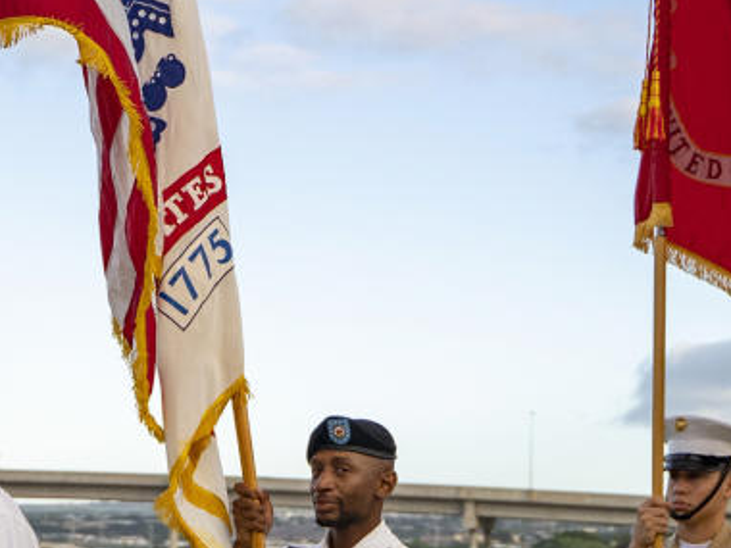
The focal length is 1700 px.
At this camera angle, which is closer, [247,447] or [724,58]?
[247,447]

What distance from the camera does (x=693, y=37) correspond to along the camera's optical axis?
6258 millimetres

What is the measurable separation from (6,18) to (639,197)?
271 centimetres

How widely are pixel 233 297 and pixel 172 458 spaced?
0.50 m

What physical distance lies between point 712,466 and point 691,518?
7.4 inches

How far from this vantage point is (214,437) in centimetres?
475

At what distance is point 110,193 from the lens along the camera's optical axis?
4.86 meters

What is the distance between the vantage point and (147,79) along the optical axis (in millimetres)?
4902

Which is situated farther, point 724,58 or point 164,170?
point 724,58

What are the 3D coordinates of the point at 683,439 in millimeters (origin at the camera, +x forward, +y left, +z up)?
(5822, -1089, -565)

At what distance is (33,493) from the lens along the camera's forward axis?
4839 centimetres

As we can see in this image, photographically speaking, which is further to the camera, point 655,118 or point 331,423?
point 655,118

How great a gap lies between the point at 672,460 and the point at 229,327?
1.78m

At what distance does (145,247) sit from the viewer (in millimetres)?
4729

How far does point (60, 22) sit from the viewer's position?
4514 mm

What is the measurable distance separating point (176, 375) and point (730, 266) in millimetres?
2395

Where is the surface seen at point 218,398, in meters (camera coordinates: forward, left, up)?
(4.71, 0.41, -0.34)

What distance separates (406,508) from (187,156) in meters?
46.0

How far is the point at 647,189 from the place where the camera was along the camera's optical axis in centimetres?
628

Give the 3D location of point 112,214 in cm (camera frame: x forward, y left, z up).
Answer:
(486, 72, 17)

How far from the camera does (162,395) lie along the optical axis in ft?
15.4
